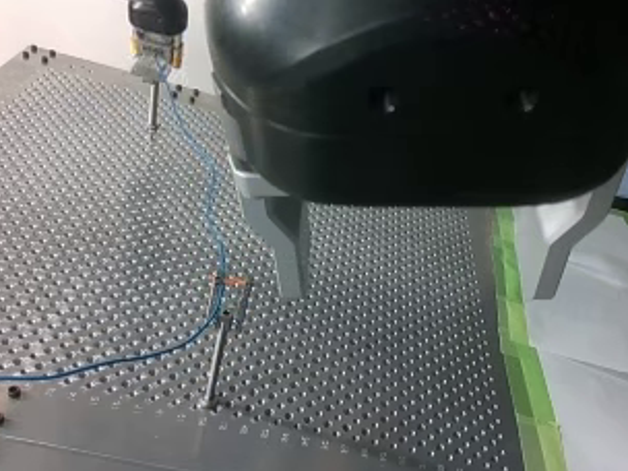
Is the thin post at [224, 329] less than 700 millimeters away from where the picture was taken?
Answer:
yes
Is the short post at [151, 104] less than 2000 millimeters away from where the picture was taken?
Answer:
yes
Is pixel [348, 426] less than 800 millimeters away from where the picture was taken?
Answer:
yes
